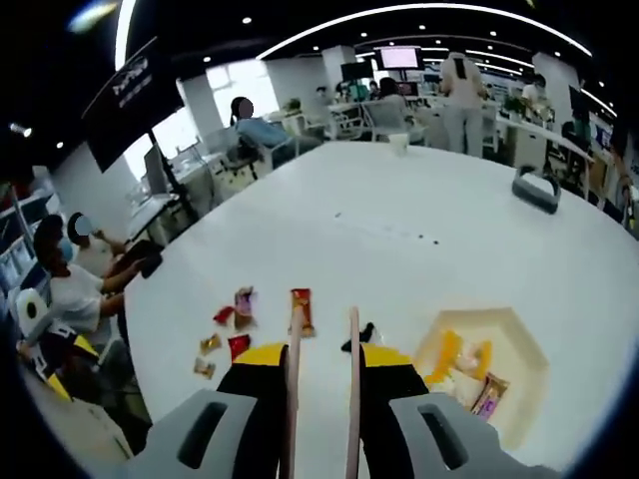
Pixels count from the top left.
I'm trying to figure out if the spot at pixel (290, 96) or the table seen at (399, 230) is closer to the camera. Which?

The table seen at (399, 230).

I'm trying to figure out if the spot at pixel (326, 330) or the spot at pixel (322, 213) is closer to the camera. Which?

The spot at pixel (326, 330).

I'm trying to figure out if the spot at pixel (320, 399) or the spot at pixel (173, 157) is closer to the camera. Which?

The spot at pixel (320, 399).

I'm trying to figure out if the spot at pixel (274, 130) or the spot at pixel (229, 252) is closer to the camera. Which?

The spot at pixel (229, 252).

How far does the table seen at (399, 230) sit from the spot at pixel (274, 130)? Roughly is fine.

Around 1855 mm.

